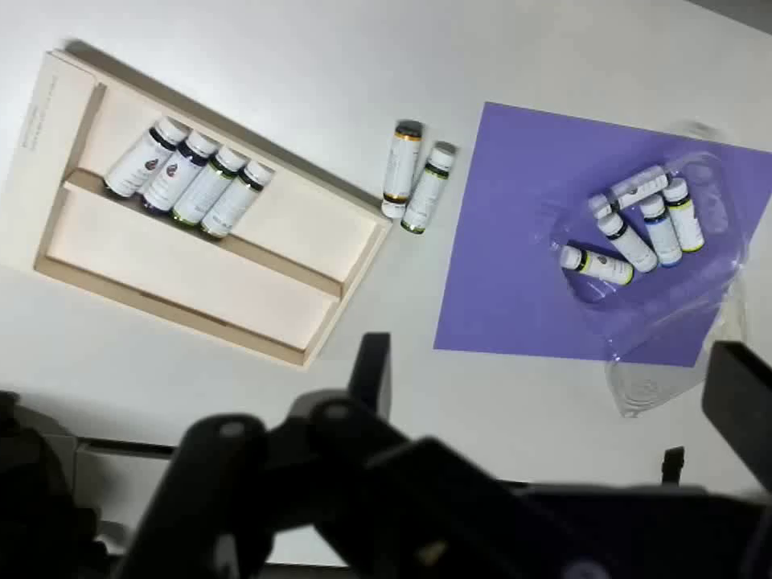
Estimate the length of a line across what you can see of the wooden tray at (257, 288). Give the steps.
Actual span ≈ 19.0 cm
Edges: (156, 315), (225, 119)
Span in pixels = √((225 - 156)² + (315 - 119)²) = 208 px
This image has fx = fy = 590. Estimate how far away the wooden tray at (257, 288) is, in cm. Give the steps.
Depth = focal length · actual span / span in pixels = 590 · 19.0 / 208 = 53.9 cm
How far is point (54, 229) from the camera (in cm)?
49.9
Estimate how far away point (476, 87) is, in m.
0.516
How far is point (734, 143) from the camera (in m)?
0.588
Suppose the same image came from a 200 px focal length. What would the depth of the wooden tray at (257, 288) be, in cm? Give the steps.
Depth = focal length · actual span / span in pixels = 200 · 19.0 / 208 = 18.3 cm
